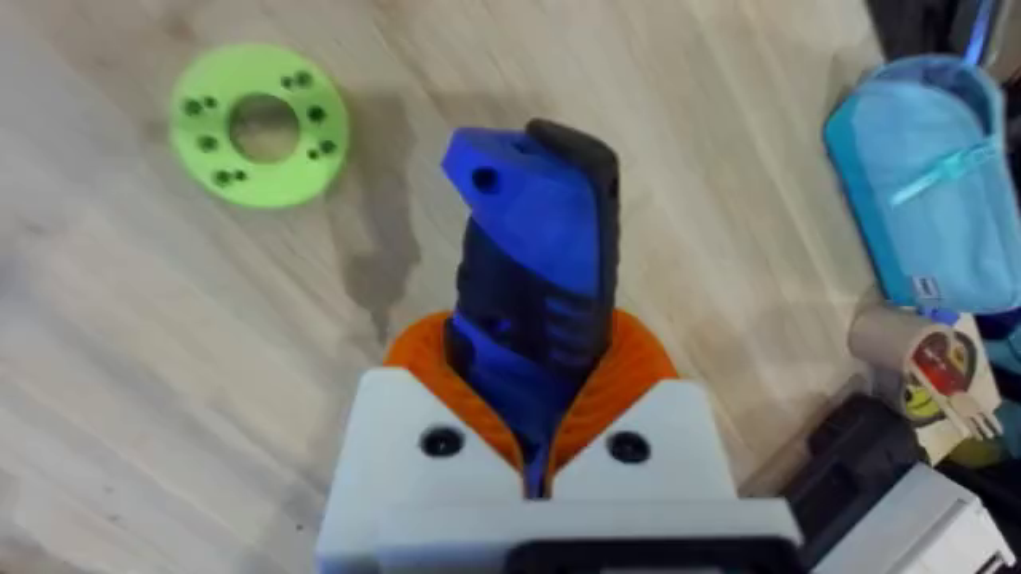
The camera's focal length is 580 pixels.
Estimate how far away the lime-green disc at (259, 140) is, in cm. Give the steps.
Real size ≈ 8.5 cm
Edges: (259, 45), (259, 206)
Size in the image = 206 - 45 = 161 px
Distance = focal length × real size / size in the image = 580 × 8.5 / 161 = 30.6 cm
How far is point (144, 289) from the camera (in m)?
0.337
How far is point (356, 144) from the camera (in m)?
0.355
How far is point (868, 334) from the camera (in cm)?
53.9
